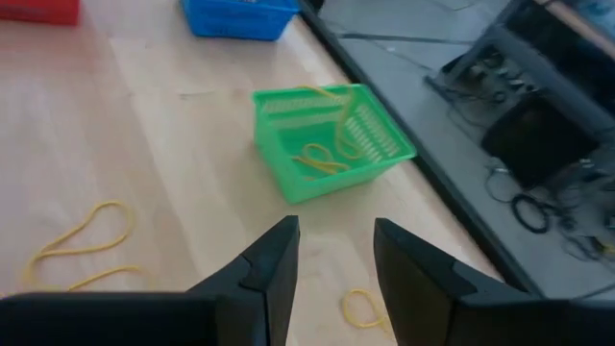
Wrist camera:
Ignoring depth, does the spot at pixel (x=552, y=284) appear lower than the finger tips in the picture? yes
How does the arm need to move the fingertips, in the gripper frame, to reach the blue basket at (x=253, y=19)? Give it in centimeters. 8.5 centimetres to the left; 10.4 centimetres up; 36.3 centimetres forward
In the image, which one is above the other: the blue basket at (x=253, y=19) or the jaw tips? the blue basket at (x=253, y=19)
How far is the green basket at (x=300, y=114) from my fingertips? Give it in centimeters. roughly 25.8 centimetres
